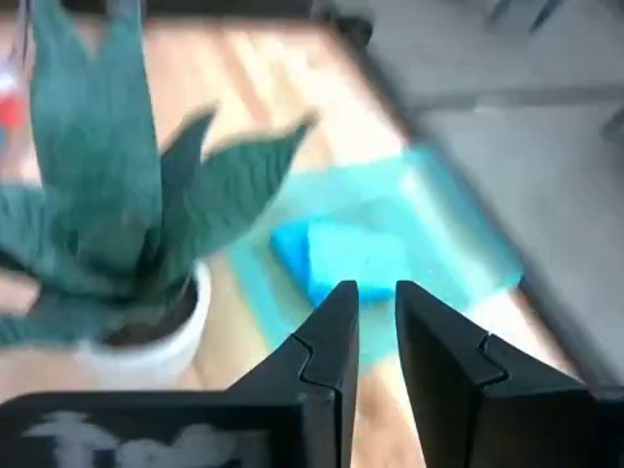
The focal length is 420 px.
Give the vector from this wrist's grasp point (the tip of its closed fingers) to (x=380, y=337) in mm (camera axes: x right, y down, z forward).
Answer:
(48, 83, 300)

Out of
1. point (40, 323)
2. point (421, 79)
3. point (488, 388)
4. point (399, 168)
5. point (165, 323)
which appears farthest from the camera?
point (421, 79)

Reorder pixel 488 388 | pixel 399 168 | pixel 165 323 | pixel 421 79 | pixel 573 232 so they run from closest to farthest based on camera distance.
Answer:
pixel 488 388, pixel 165 323, pixel 399 168, pixel 573 232, pixel 421 79

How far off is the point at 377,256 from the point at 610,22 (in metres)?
5.086

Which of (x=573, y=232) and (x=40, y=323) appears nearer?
(x=40, y=323)

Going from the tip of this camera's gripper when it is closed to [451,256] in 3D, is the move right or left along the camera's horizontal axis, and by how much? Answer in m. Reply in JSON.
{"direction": "right", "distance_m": 0.148}

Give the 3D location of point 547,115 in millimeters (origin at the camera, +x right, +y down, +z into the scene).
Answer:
(1501, -757, 2554)

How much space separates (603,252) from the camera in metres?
1.932

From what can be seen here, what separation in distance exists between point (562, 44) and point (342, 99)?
3.625 metres

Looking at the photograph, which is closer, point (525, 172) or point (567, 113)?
point (525, 172)

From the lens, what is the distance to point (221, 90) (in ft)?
1.780

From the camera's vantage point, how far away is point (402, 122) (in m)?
0.606

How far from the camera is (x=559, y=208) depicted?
2.028 m

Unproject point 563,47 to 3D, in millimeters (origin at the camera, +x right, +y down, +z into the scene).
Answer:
(2070, -1536, 3278)

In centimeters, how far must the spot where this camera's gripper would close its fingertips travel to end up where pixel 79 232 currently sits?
17.5

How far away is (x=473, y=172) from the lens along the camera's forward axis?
6.577 ft

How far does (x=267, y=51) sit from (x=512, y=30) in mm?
3316

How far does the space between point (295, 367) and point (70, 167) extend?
208mm

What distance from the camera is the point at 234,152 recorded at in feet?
0.673

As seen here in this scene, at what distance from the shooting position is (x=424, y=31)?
8.837 feet

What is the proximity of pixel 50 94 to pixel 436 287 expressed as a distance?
0.385 meters

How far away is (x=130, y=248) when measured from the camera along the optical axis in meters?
0.224

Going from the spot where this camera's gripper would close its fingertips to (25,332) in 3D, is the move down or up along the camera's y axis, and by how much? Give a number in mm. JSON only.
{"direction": "down", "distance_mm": 27}

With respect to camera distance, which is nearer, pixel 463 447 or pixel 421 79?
pixel 463 447

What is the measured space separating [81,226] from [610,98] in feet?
12.369

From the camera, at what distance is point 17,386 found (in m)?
0.308

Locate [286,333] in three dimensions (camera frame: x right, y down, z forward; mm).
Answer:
(-22, 89, 385)
